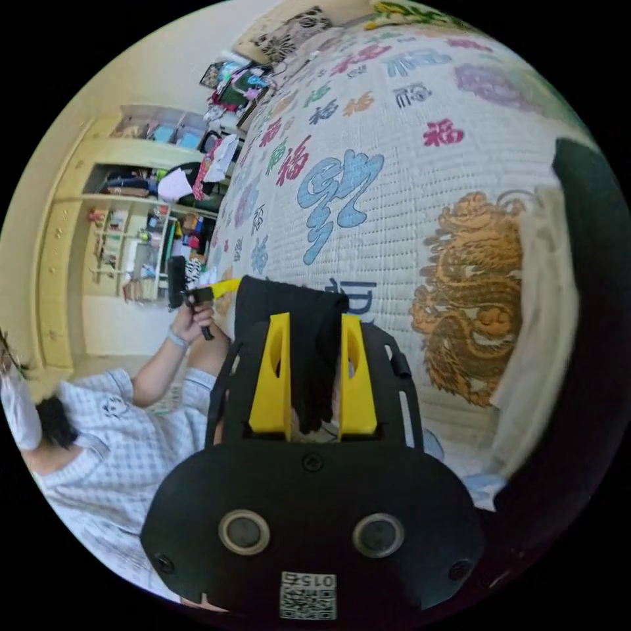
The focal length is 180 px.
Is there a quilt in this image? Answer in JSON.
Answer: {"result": true}
